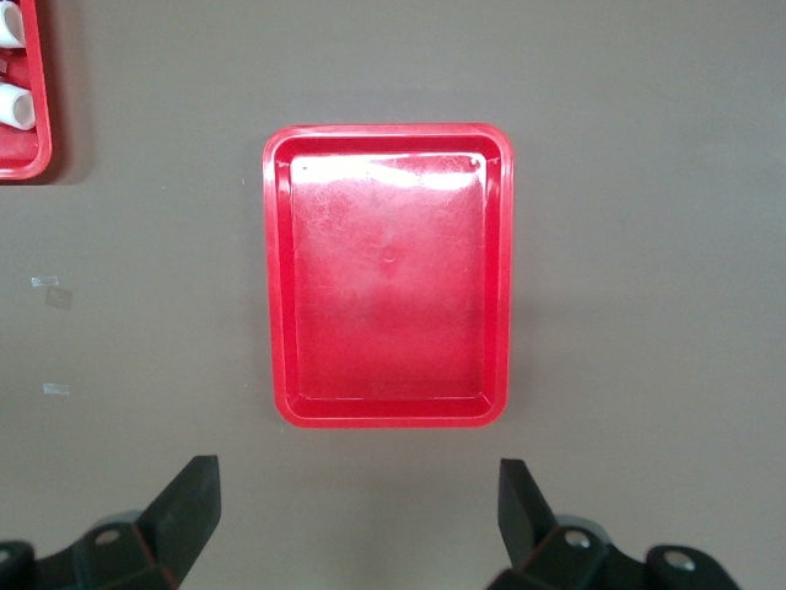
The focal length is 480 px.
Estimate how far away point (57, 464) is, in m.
0.59
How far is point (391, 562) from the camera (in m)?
0.60
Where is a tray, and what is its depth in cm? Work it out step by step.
Pixel: (388, 218)
Edges: (387, 125), (392, 426)
Size in pixels = √((392 - 387)² + (426 - 125)²) = 301 px
Physical size ≈ 32.9 cm
Distance from the camera = focal length · physical size / size in pixels = 480 · 32.9 / 301 = 52.5 cm
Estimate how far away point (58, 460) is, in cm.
58.7
